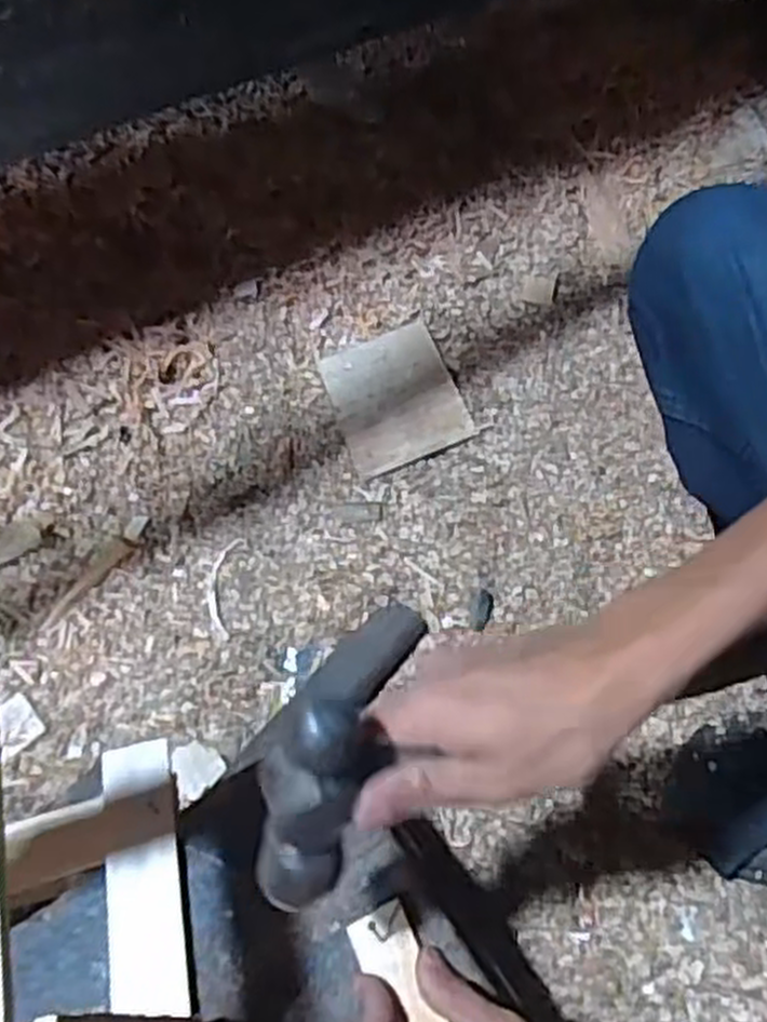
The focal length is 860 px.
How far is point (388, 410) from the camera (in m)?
0.745
